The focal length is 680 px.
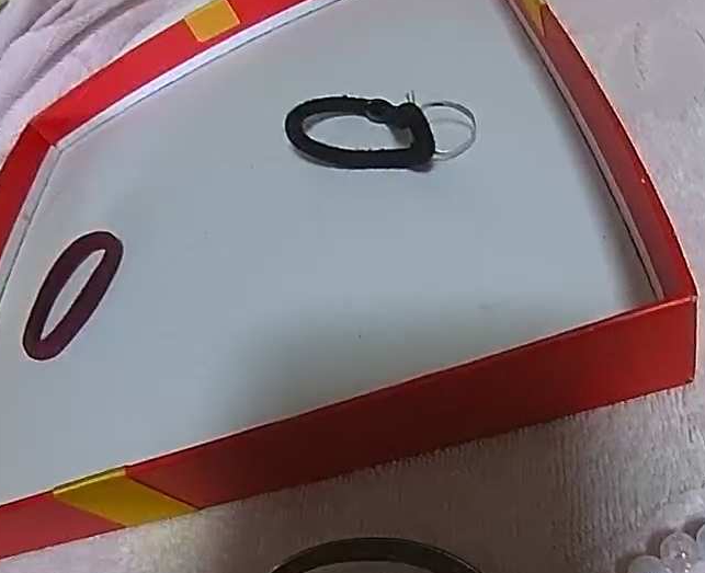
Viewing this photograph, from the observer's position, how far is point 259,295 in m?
0.199

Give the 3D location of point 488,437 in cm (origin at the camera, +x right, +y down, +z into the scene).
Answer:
(3.0, 3.2, 14.1)

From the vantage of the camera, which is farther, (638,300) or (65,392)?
(65,392)

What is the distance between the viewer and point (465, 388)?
12.7 cm

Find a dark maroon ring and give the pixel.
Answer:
(74, 309)

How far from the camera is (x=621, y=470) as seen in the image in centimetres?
12.5

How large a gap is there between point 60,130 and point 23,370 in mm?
183

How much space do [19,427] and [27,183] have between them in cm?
17.5

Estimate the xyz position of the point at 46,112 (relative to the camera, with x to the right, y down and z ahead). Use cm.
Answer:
(-17.5, -11.0, 35.7)

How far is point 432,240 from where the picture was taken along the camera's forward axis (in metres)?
0.183

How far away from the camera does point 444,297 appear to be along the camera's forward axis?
17.0cm

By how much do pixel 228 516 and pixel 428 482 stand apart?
0.171ft

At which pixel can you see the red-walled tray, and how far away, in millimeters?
[309, 446], 139 millimeters

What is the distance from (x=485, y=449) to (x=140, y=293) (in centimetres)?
14.0

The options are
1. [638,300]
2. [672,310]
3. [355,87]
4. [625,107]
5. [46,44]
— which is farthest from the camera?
[46,44]

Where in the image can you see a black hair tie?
(353, 132)

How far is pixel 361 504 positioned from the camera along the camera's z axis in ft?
0.474

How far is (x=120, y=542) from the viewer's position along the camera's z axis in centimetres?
16.8

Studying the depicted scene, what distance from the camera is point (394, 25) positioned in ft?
0.899

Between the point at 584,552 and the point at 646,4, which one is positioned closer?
the point at 584,552
